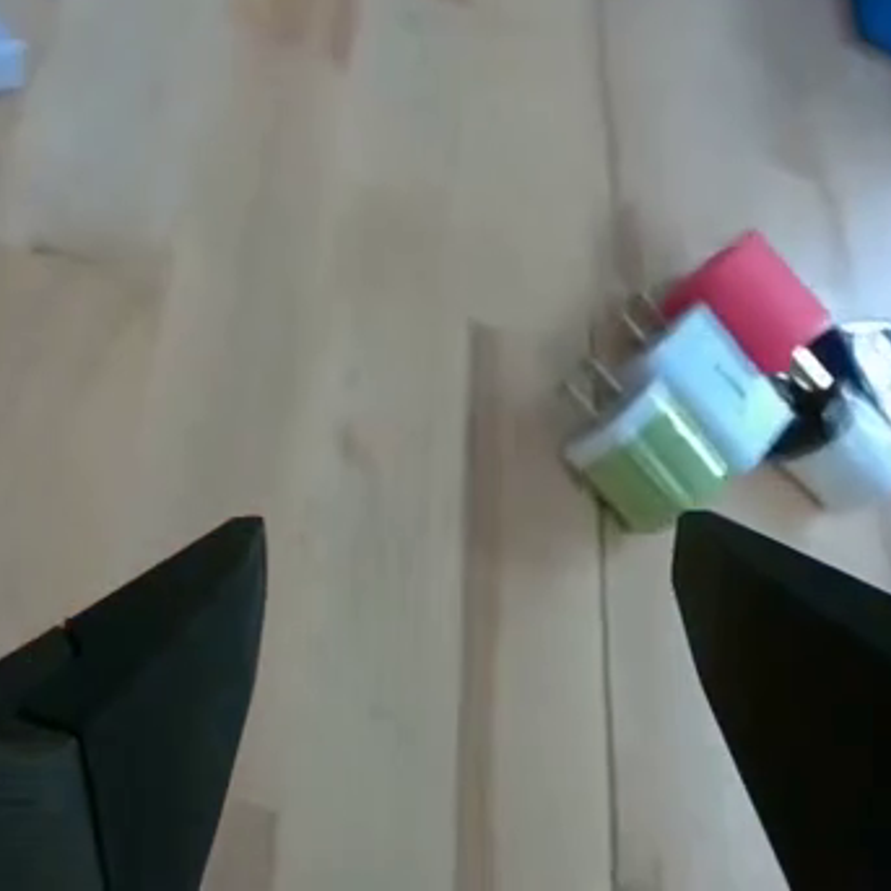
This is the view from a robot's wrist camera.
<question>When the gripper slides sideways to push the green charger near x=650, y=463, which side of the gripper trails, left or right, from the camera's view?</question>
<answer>Left.</answer>
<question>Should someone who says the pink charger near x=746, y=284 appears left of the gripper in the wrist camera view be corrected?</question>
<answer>Yes.</answer>
